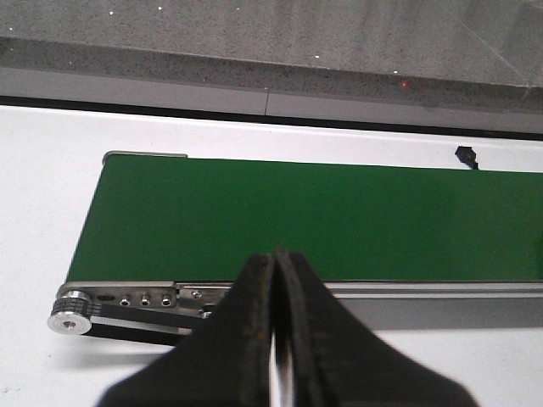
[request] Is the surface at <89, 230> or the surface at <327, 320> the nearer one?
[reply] The surface at <327, 320>.
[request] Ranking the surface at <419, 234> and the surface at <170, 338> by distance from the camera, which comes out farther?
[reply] The surface at <419, 234>.
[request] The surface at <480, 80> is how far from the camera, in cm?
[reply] 59.0 cm.
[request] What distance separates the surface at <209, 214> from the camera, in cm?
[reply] 36.5 cm.
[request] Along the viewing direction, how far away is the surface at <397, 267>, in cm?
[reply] 34.5 cm.
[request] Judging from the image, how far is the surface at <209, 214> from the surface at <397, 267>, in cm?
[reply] 16.5 cm.
